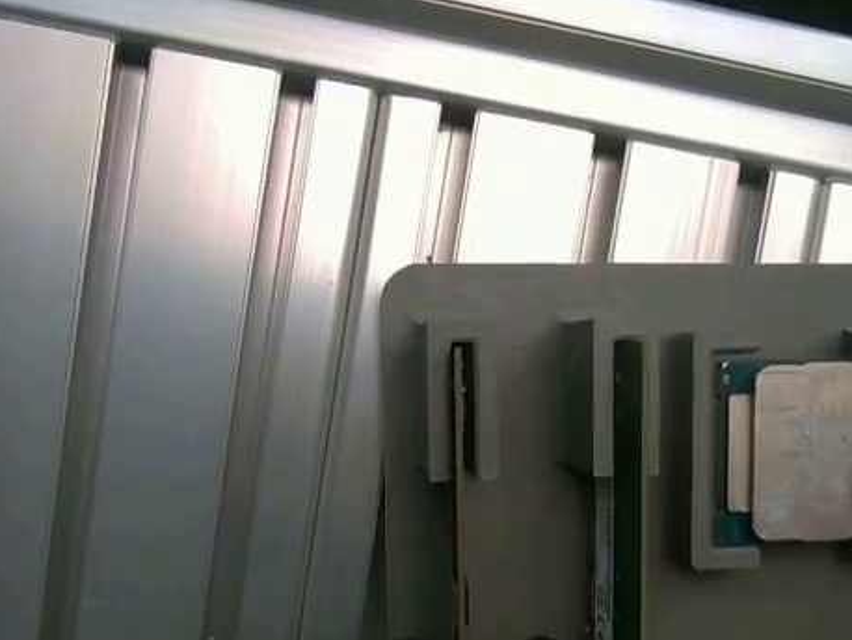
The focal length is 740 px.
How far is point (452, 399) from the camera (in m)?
0.161
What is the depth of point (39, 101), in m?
0.176
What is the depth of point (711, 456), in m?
0.177
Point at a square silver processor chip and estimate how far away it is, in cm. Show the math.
Pixel: (832, 428)
Edge pixels: (833, 363), (833, 540)
Apparent size = 540 - 363 = 177 px
Actual size ≈ 4.3 cm
Distance from the camera = focal length * actual size / apparent size = 740 * 4.3 / 177 = 18.0 cm
